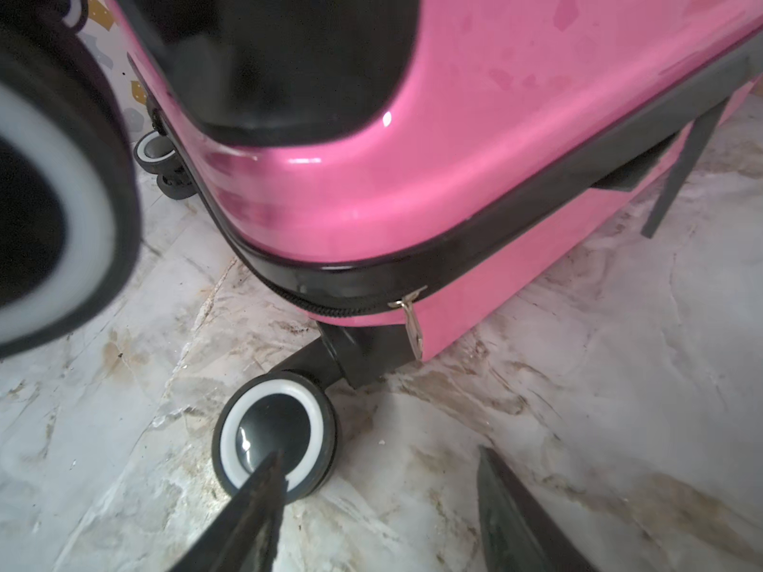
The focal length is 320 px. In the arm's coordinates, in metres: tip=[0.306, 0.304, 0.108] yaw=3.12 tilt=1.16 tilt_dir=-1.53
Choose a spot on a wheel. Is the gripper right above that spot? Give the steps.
Wheel: pixel (277, 413)
Going straight down, the gripper lands at: (406, 510)
Gap right in the picture ≈ -0.053 m
Gap up in the picture ≈ 0.028 m
Picture right, in the arm's axes = (cos(yaw), sin(yaw)) = (cos(3.12), sin(3.12)) = (-1.000, 0.022)
Picture up, in the arm's axes = (-sin(yaw), cos(yaw)) = (-0.022, -1.000)
Move = gap right · picture right + gap up · picture up = -0.053 · (-1.000, 0.022) + 0.028 · (-0.022, -1.000) = (0.052, -0.029) m
Goal = tip + move = (0.306, 0.304) + (0.052, -0.029) = (0.358, 0.275) m
Length of the move = √(0.052² + (-0.029)²) = 0.060 m
Lined up (within 0.02 m)? 0.060 ≥ 0.02, so no
